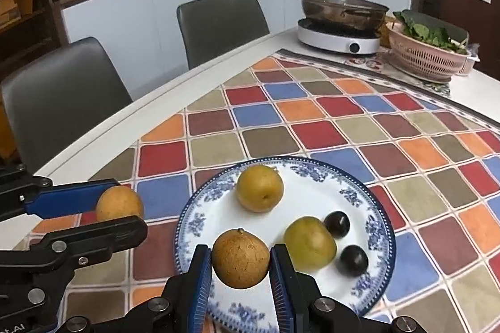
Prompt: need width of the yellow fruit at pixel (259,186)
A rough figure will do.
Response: 5 cm.

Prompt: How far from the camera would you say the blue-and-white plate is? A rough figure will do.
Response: 31 cm.

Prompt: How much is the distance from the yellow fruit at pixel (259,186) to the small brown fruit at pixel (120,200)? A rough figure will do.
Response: 15 cm.

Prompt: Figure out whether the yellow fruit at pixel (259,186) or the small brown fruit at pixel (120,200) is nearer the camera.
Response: The small brown fruit.

